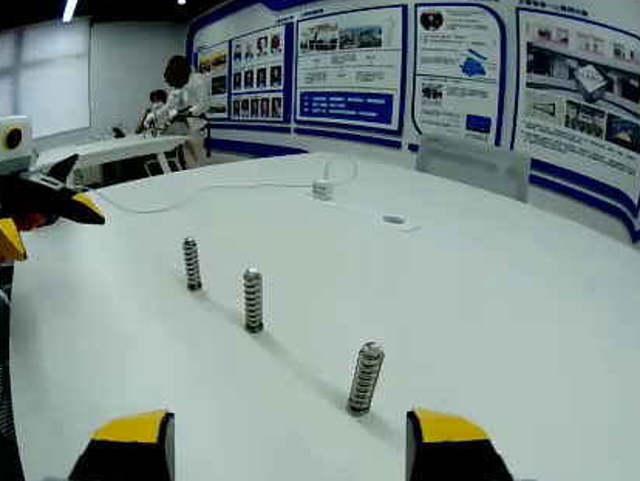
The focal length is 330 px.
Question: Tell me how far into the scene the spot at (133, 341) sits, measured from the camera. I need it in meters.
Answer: 0.24 m.

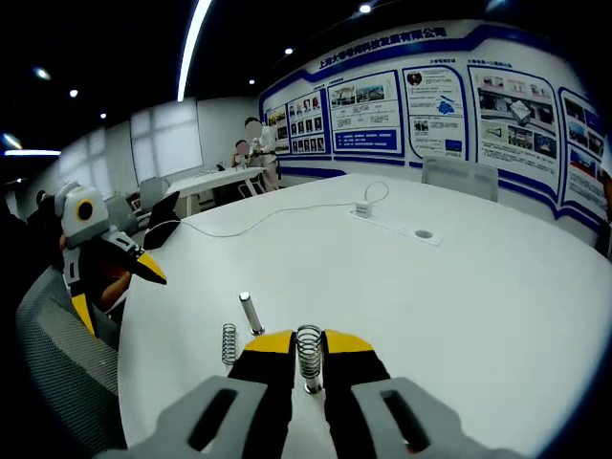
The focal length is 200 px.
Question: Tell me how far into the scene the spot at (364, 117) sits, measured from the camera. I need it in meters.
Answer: 2.20 m.

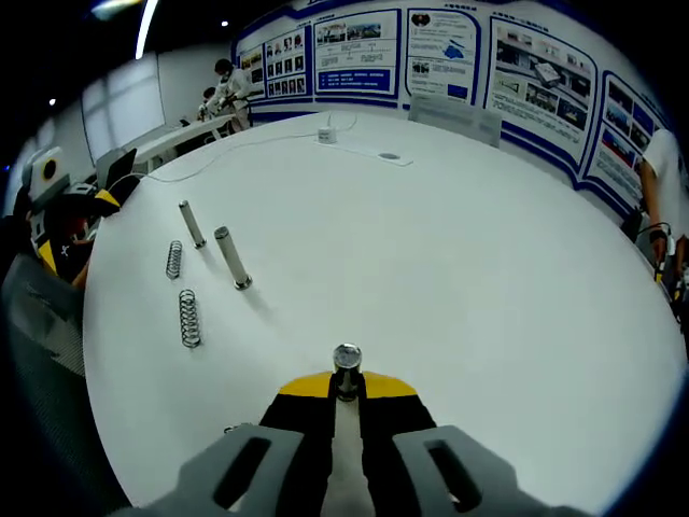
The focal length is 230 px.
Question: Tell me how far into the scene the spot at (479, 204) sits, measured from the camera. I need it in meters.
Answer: 0.30 m.

